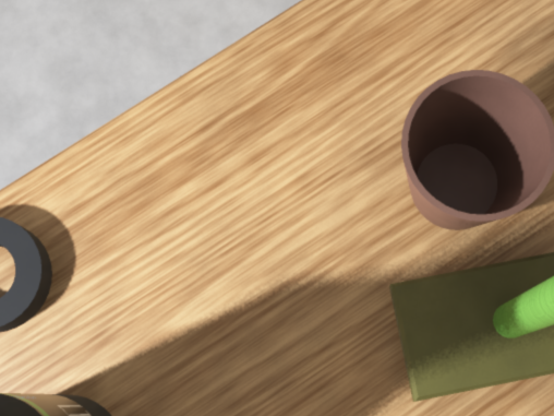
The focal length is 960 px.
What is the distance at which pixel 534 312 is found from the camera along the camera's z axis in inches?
15.17

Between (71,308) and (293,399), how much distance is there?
12.5 centimetres

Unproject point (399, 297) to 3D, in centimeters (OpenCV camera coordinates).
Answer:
(6.2, 4.5, 48.4)

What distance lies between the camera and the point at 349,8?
532mm

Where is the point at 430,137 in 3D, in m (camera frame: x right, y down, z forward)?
(0.078, -0.036, 0.487)

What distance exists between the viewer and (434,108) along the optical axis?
455 millimetres

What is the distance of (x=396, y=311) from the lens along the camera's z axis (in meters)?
0.48

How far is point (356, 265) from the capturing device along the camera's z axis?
0.50m

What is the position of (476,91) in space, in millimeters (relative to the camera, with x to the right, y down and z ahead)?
(94, -55, 449)

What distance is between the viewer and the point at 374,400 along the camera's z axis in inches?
19.26

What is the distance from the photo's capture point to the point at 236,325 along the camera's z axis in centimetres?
50.1

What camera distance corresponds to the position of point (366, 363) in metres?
0.49

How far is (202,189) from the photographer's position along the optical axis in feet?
1.69

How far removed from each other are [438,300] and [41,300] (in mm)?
204
